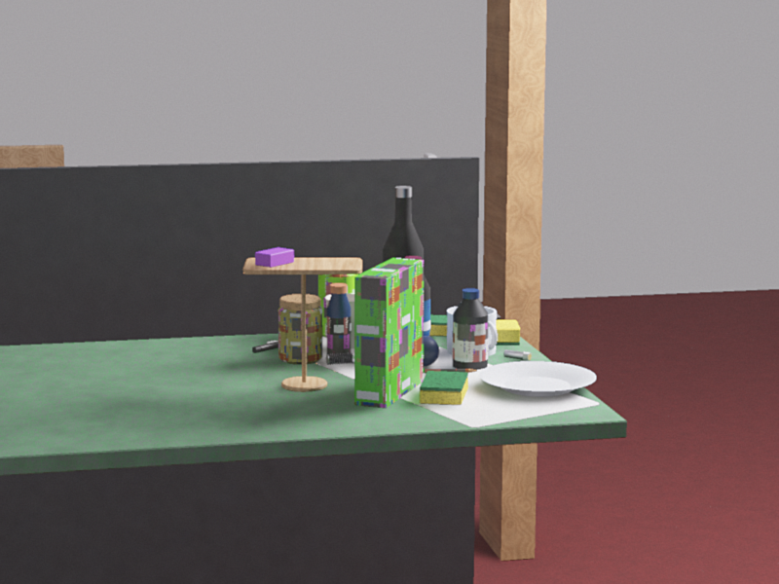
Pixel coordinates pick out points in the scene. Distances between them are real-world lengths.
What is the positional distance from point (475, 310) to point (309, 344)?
0.303 meters

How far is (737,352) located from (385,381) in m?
4.358

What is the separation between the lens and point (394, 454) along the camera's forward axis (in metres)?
3.589

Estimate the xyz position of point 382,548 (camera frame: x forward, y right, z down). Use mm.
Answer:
(3626, -16, 555)

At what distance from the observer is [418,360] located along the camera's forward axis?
2.838m

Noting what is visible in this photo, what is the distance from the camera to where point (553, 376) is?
2.888 meters

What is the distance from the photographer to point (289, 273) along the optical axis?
2.749 m

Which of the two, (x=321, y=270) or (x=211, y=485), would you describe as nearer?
(x=321, y=270)

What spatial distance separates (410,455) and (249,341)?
0.587 meters

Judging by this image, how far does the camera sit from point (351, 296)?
123.79 inches

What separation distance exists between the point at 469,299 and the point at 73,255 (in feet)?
2.899

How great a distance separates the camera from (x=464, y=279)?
3543 mm

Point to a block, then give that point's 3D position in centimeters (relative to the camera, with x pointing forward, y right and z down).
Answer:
(274, 257), at (276.9, -19.1, -5.7)

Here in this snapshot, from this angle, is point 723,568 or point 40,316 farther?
point 723,568

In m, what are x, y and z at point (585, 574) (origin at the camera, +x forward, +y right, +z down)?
(4.410, 0.516, 0.744)

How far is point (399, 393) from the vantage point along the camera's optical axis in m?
2.763

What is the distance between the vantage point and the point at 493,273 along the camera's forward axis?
14.633 feet

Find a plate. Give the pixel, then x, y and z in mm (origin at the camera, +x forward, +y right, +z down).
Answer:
(537,378), at (2884, 256, 148)

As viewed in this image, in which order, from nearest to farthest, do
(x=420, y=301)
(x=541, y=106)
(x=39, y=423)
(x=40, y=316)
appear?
(x=39, y=423), (x=420, y=301), (x=40, y=316), (x=541, y=106)
